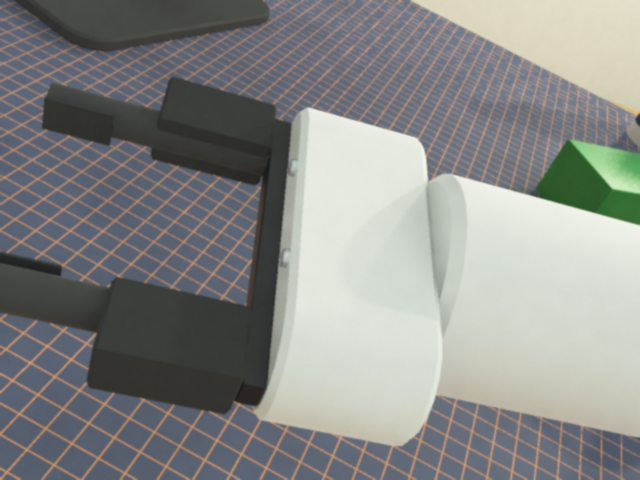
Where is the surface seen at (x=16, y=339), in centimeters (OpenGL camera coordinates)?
(-12.5, -4.1, -32.7)

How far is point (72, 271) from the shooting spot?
1.211 feet

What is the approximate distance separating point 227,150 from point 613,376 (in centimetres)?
12.3

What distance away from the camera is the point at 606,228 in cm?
21.8

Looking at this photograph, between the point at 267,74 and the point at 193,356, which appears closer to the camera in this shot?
the point at 193,356

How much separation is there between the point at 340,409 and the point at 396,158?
0.080 m

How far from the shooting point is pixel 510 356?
0.662 feet

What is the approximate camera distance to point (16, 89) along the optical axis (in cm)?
46.7

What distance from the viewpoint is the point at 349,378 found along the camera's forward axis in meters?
0.180

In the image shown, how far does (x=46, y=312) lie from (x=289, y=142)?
94mm

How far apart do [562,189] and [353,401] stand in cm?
46.1

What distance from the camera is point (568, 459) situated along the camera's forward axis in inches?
15.61

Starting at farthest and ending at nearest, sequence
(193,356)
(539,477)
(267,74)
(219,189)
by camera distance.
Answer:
1. (267,74)
2. (219,189)
3. (539,477)
4. (193,356)

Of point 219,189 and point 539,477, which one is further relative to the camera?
point 219,189

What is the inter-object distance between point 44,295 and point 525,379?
121mm

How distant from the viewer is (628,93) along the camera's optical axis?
406.2cm

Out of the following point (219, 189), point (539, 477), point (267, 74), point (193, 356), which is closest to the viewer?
point (193, 356)

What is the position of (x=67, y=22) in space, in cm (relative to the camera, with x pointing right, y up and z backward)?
(-17.0, 14.6, -53.2)

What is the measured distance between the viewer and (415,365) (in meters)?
0.183

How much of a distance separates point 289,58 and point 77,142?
246 millimetres

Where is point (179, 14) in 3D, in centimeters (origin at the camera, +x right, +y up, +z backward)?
(-10.8, 17.3, -60.8)

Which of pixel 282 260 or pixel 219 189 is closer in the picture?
pixel 282 260

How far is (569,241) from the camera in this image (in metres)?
0.208
